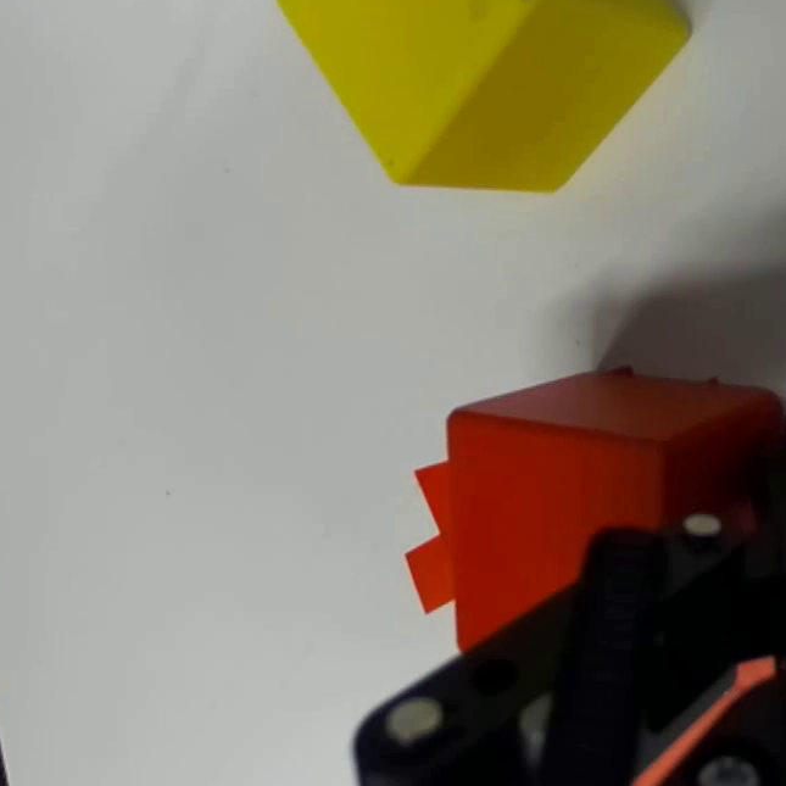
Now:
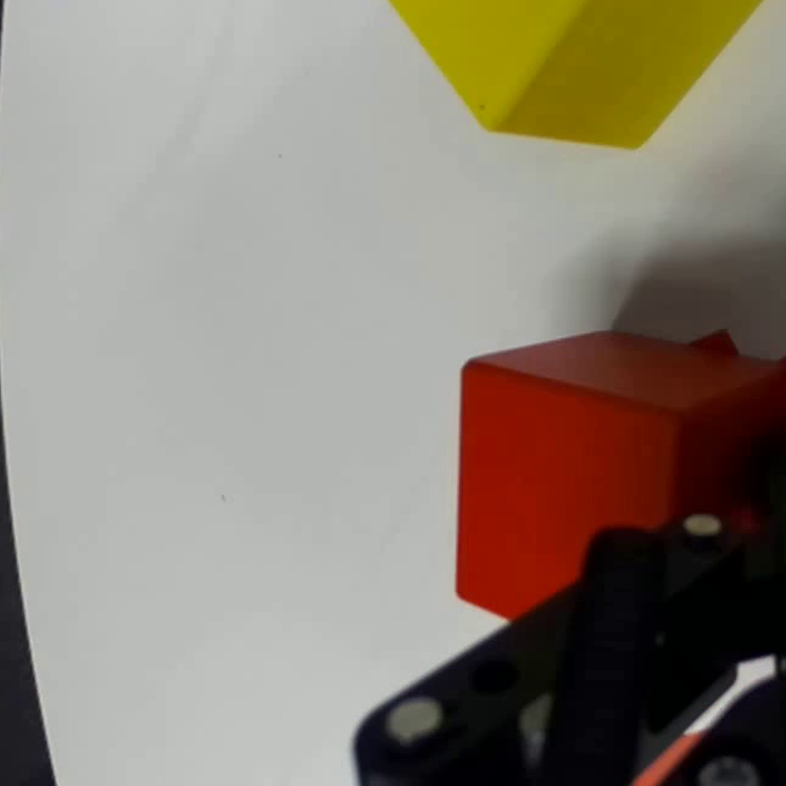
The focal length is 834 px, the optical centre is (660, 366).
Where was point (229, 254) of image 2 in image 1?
[177, 259]
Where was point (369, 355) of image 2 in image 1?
[308, 365]
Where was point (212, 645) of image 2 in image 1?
[157, 635]
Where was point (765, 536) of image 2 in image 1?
on the gripper
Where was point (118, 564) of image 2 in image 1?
[67, 553]
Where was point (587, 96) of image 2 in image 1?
[499, 148]
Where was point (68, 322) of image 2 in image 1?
[21, 314]
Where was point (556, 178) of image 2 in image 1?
[483, 209]
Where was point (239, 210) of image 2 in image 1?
[186, 217]
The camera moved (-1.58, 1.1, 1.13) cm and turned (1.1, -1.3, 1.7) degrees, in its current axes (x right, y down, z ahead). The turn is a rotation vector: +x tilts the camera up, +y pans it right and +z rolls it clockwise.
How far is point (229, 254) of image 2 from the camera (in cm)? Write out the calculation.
Match in image 1: (177, 259)
Lens distortion: small
Without the rotation = (177, 259) rotated by (-1.1, 1.3, -1.7) degrees = (200, 290)
Disparity in y = 290 − 254 = 36 px
Pixels from centre = 290 − 366 = -76 px
Depth = (focal length × move down − pixels from centre × move ahead) ÷ disparity = (834 × 1.1 − (-76) × 1.13) ÷ 36 = (917.4 − (-85.88)) ÷ 36 = 1003.28 ÷ 36 = 27.9 cm
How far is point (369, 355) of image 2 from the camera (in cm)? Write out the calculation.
Match in image 1: (308, 365)
Lens distortion: small
Without the rotation = (308, 365) rotated by (-1.1, 1.3, -1.7) degrees = (330, 391)
Disparity in x = 330 − 369 = -39 px
Pixels from centre = 330 − 660 = -330 px
Depth = (focal length × move right − pixels from centre × move ahead) ÷ disparity = (834 × (-1.58) − (-330) × 1.13) ÷ (-39) = (-1317.72 − (-372.9)) ÷ (-39) = -944.82 ÷ (-39) = 24.2 cm
